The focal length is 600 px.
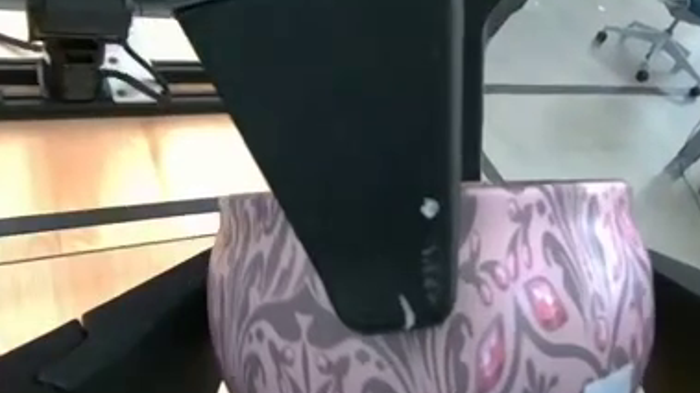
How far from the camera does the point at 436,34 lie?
52 millimetres

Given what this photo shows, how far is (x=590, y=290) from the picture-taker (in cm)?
7.2

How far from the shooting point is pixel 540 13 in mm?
3610

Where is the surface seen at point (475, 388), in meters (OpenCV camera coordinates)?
(0.015, 0.022, 0.070)

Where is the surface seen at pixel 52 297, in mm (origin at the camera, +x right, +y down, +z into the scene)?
(-231, 78, 472)

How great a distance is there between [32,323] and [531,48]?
10.338 ft

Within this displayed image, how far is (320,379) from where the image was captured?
0.241 ft

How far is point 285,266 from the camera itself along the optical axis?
2.95 inches

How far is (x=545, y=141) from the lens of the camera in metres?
2.61

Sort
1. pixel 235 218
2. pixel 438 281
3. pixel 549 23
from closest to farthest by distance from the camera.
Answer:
pixel 438 281 < pixel 235 218 < pixel 549 23

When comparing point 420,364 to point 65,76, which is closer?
point 420,364

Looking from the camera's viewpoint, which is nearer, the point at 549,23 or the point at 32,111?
the point at 32,111

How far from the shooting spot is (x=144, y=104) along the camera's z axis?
24.89 inches

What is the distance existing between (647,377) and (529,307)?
37 mm

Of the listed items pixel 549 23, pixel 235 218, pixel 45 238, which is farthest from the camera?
pixel 549 23

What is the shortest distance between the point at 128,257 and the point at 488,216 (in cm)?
49.9

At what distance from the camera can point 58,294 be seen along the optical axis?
476mm

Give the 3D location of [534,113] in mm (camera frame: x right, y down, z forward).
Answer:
(864, -390, 2753)

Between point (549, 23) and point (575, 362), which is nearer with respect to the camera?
point (575, 362)

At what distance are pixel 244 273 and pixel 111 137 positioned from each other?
22.72 inches

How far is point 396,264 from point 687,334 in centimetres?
4.9

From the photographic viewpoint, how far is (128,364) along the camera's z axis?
69 millimetres

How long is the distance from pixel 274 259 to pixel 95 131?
1.925ft
